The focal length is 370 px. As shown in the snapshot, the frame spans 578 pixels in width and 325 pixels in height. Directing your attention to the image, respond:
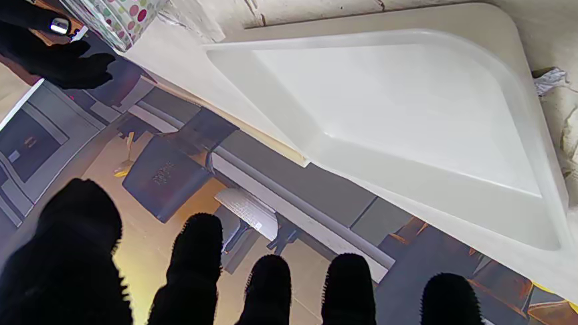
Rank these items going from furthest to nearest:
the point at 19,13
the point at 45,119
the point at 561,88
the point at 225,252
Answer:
the point at 45,119 → the point at 225,252 → the point at 19,13 → the point at 561,88

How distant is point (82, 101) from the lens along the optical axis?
0.952m

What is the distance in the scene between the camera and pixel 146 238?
2.249ft

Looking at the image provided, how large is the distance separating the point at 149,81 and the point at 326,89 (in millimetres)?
676

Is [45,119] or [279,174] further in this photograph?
[45,119]

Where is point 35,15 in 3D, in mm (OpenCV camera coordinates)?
(-256, -150, 350)

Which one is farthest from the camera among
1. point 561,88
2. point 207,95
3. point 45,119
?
point 45,119

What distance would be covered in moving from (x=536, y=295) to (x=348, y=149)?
307 mm

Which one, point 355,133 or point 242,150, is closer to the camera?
point 355,133

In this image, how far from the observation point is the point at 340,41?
21.5 centimetres

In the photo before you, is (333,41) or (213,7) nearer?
(333,41)

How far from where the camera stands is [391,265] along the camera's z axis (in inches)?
21.37

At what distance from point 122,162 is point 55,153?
24.6 cm

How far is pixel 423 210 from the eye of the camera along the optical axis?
538mm

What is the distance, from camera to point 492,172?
31.7 centimetres

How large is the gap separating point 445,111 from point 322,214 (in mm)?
351

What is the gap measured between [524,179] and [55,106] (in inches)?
43.28

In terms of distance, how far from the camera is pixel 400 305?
20.18 inches

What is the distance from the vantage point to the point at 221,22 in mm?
412

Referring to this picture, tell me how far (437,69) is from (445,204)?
14.9 centimetres

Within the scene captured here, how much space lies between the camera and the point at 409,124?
1.097 feet

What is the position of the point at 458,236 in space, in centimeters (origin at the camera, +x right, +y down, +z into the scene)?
(23.2, 10.4, 53.2)

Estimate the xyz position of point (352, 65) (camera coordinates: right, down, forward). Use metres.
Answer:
(0.049, -0.076, 0.304)
